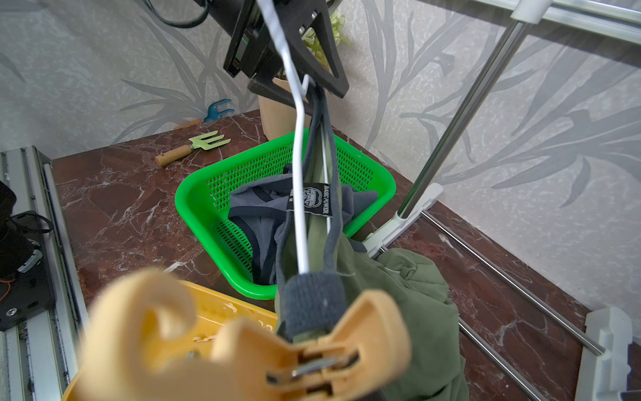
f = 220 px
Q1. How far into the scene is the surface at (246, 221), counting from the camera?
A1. 41.7 cm.

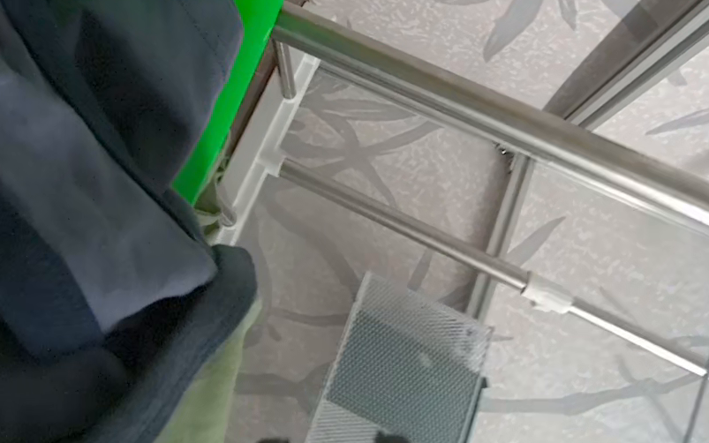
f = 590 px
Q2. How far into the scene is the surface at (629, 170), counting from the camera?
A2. 32.4 cm.

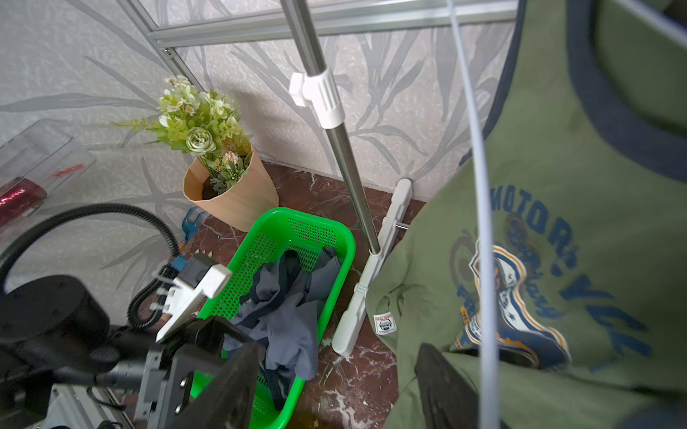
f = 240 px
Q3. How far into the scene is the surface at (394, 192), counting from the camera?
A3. 63.2 cm.

